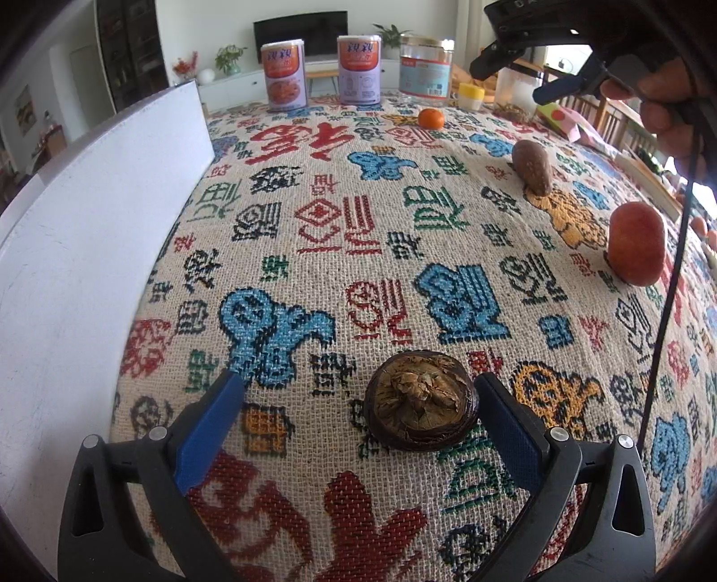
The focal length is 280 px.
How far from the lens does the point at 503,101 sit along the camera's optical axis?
356 millimetres

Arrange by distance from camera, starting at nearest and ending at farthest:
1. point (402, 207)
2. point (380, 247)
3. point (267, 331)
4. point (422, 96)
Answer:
1. point (267, 331)
2. point (380, 247)
3. point (402, 207)
4. point (422, 96)

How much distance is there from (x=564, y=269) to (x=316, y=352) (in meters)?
0.170

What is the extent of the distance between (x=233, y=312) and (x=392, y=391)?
0.090m

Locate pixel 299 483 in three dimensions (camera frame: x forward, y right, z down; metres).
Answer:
(0.087, -0.021, 0.072)

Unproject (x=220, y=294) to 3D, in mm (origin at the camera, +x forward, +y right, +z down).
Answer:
(140, -74, -1)

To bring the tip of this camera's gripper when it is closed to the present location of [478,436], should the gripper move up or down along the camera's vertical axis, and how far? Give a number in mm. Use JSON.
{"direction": "down", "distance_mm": 23}

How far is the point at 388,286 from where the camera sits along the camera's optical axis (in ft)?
0.467

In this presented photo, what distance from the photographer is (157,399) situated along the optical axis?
103 millimetres

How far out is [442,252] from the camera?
15.7 centimetres

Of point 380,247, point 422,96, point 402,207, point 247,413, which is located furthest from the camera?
point 422,96

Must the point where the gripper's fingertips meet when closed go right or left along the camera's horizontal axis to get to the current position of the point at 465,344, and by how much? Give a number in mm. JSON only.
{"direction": "right", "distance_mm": 52}

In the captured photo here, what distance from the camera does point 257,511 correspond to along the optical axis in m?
0.078

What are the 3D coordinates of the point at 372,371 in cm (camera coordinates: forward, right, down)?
(11.5, 0.8, 3.2)

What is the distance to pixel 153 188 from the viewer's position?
14.9 centimetres

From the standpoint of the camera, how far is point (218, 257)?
158 millimetres

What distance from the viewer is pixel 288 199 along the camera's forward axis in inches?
7.51

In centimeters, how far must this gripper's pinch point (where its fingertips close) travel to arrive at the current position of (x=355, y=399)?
2.4

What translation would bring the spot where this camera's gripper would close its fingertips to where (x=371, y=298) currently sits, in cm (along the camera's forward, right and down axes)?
(0.7, 0.8, -3.4)

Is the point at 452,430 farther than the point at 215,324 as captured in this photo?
No

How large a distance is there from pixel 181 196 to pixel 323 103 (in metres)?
0.307

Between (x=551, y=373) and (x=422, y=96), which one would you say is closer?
(x=551, y=373)

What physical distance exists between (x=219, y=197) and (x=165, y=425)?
179mm

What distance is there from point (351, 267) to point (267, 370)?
7.0 cm

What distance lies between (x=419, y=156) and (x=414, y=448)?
24.5cm

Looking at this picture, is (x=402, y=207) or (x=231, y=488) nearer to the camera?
(x=231, y=488)

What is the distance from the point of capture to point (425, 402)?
86 mm
